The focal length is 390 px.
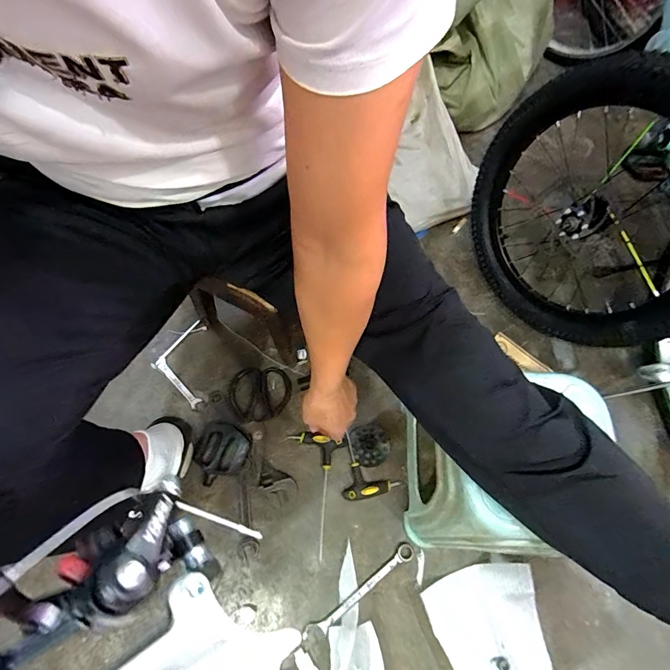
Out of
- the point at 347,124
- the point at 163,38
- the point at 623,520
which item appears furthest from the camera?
the point at 623,520

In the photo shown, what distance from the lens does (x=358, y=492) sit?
668 millimetres

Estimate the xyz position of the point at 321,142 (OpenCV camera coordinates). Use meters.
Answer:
(-0.009, -0.119, 0.240)

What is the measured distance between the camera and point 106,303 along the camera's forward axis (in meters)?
0.356

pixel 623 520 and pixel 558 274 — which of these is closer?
pixel 623 520

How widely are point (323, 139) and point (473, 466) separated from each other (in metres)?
0.399

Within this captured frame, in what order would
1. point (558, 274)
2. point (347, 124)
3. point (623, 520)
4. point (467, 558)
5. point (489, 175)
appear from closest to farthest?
point (347, 124) < point (623, 520) < point (467, 558) < point (489, 175) < point (558, 274)

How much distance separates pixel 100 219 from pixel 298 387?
0.467 meters

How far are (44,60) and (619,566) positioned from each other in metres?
0.625

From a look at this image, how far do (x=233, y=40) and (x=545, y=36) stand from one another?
1.132 m

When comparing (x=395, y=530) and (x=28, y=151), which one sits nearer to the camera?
(x=28, y=151)

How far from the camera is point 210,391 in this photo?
75.3 cm

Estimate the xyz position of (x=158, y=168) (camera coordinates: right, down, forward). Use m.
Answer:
(-0.133, -0.125, 0.292)

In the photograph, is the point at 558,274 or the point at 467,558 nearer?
the point at 467,558

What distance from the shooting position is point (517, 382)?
420mm

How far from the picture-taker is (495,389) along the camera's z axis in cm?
43.0

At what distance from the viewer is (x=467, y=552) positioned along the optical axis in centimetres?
65.0

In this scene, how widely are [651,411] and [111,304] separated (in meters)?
0.928

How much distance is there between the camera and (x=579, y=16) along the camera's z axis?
1.111 meters

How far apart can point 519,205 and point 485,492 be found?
1.755 ft

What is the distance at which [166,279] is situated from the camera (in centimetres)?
41.9

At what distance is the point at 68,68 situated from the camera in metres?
0.187

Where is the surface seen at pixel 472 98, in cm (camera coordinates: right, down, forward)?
(33.6, -57.8, 94.8)
